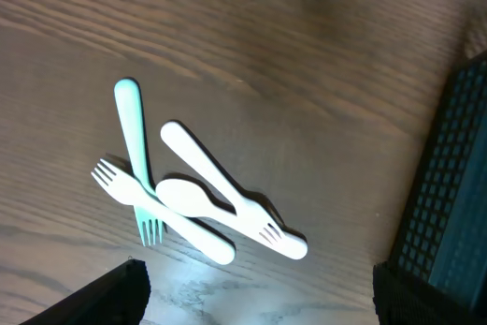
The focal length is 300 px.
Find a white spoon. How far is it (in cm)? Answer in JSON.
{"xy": [181, 195], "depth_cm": 29.3}
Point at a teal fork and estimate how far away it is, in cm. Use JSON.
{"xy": [127, 94], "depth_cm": 28.8}
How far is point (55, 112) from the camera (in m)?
0.29
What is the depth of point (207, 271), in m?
0.31
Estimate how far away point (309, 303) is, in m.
0.31
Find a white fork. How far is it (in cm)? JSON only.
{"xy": [121, 185], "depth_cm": 28.5}
